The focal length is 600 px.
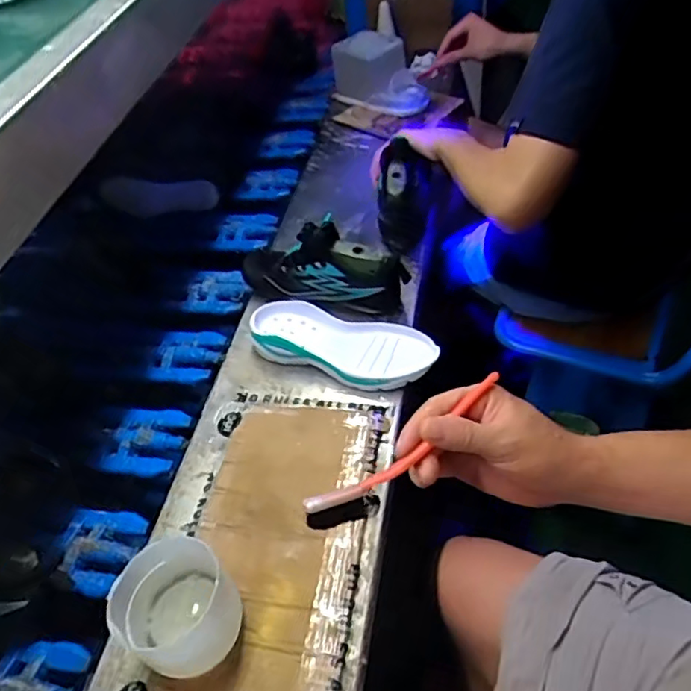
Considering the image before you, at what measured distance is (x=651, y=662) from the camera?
54.2 centimetres

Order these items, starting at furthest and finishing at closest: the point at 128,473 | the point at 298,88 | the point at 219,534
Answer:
the point at 298,88 → the point at 128,473 → the point at 219,534

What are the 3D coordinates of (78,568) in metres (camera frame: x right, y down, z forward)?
(-0.281, 0.235, 0.631)

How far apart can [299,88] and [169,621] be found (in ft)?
3.73

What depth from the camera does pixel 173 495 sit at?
642 millimetres

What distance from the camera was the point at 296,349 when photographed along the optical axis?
71.6cm

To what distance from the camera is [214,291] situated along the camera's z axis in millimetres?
905

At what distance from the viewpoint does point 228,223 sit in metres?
1.01

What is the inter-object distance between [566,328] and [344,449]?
564 mm

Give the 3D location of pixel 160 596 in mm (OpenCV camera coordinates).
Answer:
(-169, 229, 547)

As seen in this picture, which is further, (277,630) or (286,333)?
(286,333)

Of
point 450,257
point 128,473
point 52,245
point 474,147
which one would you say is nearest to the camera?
point 128,473

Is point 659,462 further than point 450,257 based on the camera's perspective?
No

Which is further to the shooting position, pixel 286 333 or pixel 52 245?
pixel 52 245

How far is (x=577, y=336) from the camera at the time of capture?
1.04m

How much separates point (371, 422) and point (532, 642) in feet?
0.89

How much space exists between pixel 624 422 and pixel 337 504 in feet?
2.62

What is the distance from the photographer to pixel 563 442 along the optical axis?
42.1cm

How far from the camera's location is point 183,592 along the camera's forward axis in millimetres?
546

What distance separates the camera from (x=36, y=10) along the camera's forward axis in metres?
0.64

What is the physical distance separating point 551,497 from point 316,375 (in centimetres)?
36.4

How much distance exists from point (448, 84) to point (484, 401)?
94.2 cm

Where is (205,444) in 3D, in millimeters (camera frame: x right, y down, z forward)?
(-159, 112, 682)
